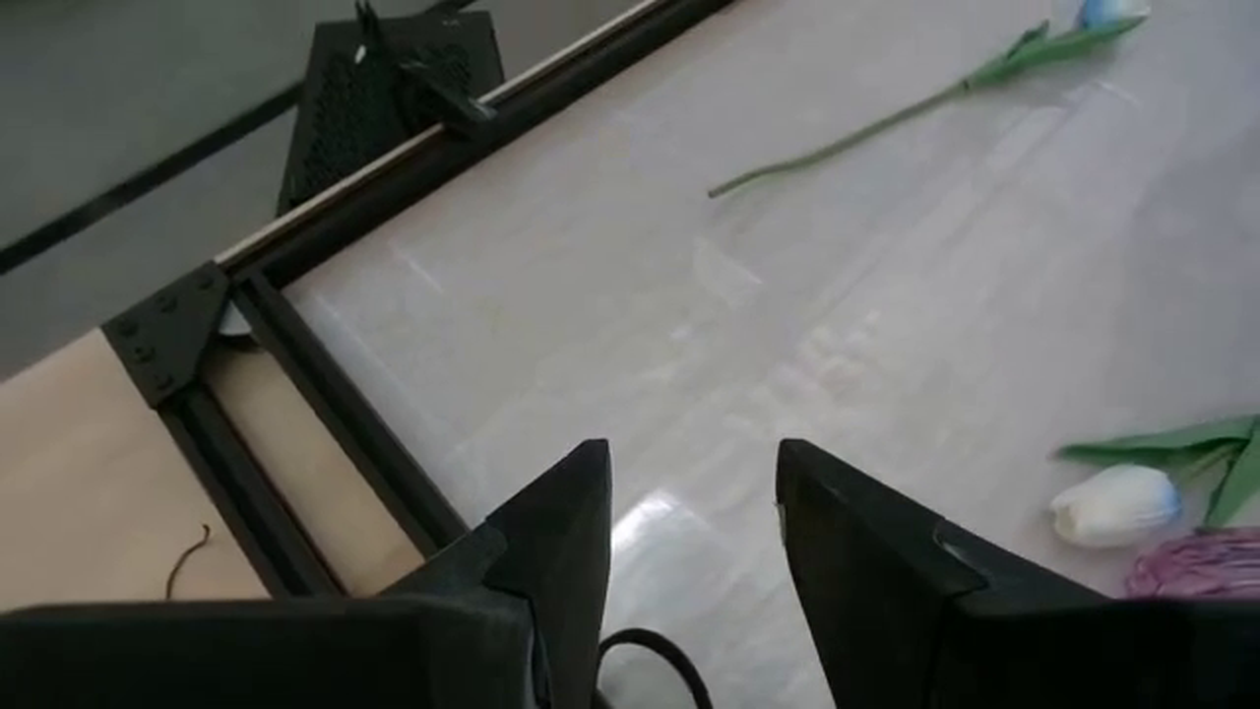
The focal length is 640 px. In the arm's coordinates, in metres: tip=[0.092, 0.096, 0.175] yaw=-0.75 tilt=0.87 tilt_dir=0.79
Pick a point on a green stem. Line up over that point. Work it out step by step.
Green stem: at (951, 91)
Spot straight below the gripper: (647, 626)
Error right in the image ≈ 0.203 m
Error up in the image ≈ 0.326 m
Image right, in the arm's axes = (cos(yaw), sin(yaw)) = (cos(-0.75), sin(-0.75)) = (0.732, -0.682)
Image up, in the arm's axes = (-sin(yaw), cos(yaw)) = (0.682, 0.732)
Move = error right * image right + error up * image up = 0.203 * (0.732, -0.682) + 0.326 * (0.682, 0.732) = (0.371, 0.100) m
Target = tip + move = (0.092, 0.096) + (0.371, 0.100) = (0.463, 0.196) m
Distance to move = sqrt(0.371^2 + 0.100^2) = 0.384 m
Lined up before moving (within 0.02 m)? 0.384 >= 0.02, so no
